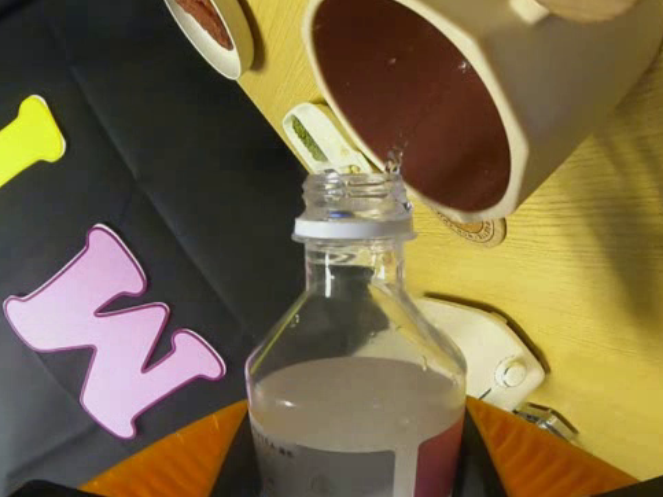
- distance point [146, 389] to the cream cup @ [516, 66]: 77.6 cm
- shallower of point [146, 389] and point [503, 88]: point [503, 88]
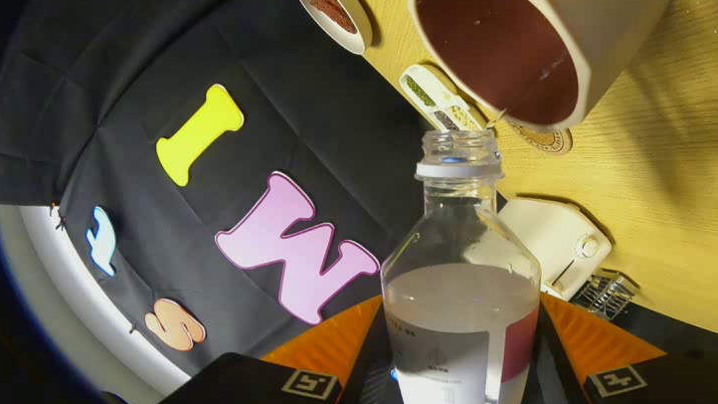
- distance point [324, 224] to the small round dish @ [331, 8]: 51.5 cm
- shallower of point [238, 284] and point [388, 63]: point [388, 63]
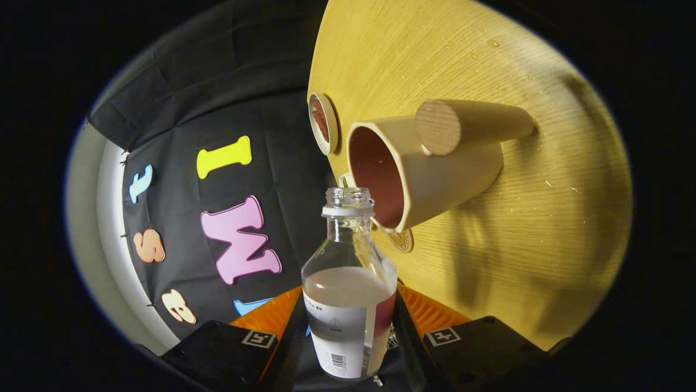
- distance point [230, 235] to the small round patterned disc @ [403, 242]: 66.3 cm
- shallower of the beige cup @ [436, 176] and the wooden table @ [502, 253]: the beige cup
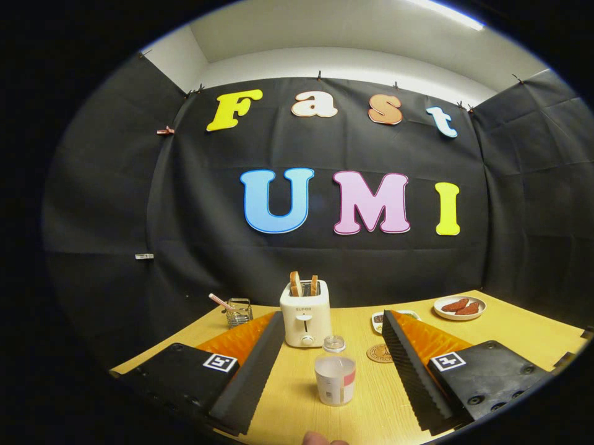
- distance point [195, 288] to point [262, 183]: 59.9 cm
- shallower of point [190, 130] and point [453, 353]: point [453, 353]
